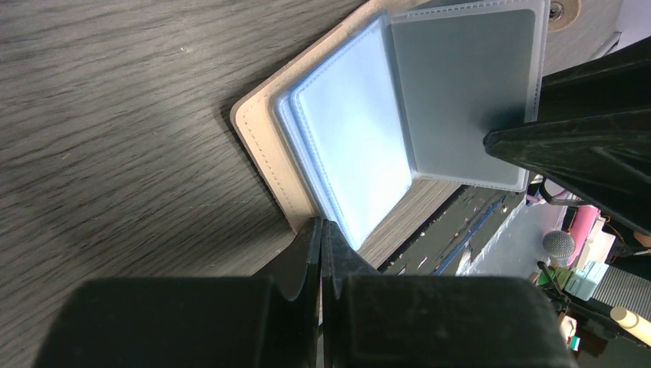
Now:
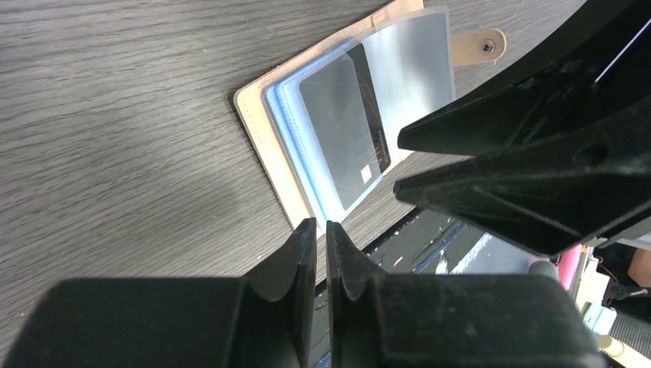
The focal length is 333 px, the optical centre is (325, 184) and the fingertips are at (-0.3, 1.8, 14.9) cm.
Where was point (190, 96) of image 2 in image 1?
[167, 118]
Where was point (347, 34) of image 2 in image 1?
[378, 6]
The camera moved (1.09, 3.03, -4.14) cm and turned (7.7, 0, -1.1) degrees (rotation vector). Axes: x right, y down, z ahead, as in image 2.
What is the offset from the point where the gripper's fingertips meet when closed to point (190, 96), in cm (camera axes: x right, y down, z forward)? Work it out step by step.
Match in image 1: (167, 118)
Lens distortion: small
Corrected for the turn = (167, 118) rotated by (-7.7, 0, 1.1) degrees = (171, 161)
Disparity in y = 161 − 96 = 65 px
Pixels from centre = 161 − 184 = -23 px
Depth = (focal length × move down − pixels from centre × move ahead) ÷ disparity = (333 × 3.03 − (-23) × (-4.14)) ÷ 65 = (1008.99 − 95.22) ÷ 65 = 913.77 ÷ 65 = 14.1 cm
Right of the camera = (x − centre x) × depth ÷ focal length = (190 − 325) × 14.1 ÷ 333 = -5.7 cm
Down from the camera = (y − centre y) × depth ÷ focal length = (96 − 184) × 14.1 ÷ 333 = -3.7 cm
Offset = (right, down, depth) − fingertips = (-5.7, -3.7, 14.1) − (-0.3, 1.8, 14.9) = (-5.4, -5.5, -0.8) cm
Is that point where the fingertips would close? no
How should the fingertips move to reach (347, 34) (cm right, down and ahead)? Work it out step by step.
Match in image 1: (378, 6)
Lens distortion: small
Corrected for the turn = (378, 6) rotated by (-7.7, 0, 1.1) degrees = (378, 61)
Disparity in x = 378 − 347 = 31 px
Pixels from centre = 378 − 325 = 53 px
Depth = (focal length × move right − pixels from centre × move ahead) ÷ disparity = (333 × 1.09 − 53 × (-4.14)) ÷ 31 = (362.97 − (-219.42)) ÷ 31 = 582.39 ÷ 31 = 18.8 cm
Right of the camera = (x − centre x) × depth ÷ focal length = (347 − 325) × 18.8 ÷ 333 = 1.2 cm
Down from the camera = (y − centre y) × depth ÷ focal length = (34 − 184) × 18.8 ÷ 333 = -8.5 cm
Offset = (right, down, depth) − fingertips = (1.2, -8.5, 18.8) − (-0.3, 1.8, 14.9) = (1.5, -10.3, 3.9) cm
Is that point where the fingertips would close? no
